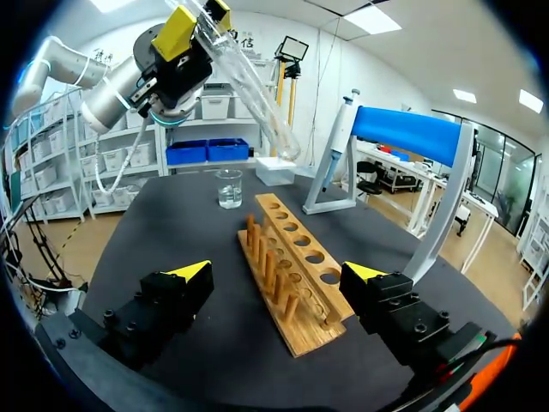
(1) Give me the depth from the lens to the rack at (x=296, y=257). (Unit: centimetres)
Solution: The rack at (x=296, y=257) has a depth from the camera of 18.5 cm.
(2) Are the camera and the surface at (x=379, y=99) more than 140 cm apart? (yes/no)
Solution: Yes.
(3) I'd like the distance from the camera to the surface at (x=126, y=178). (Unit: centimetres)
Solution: The surface at (x=126, y=178) has a depth from the camera of 160.6 cm.
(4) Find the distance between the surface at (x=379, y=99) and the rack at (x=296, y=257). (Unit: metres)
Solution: The distance separating the surface at (x=379, y=99) and the rack at (x=296, y=257) is roughly 3.837 m.
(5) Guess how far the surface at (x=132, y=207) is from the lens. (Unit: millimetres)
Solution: The camera sees the surface at (x=132, y=207) at a depth of 393 mm.
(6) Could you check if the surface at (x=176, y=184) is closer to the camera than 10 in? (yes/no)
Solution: No.
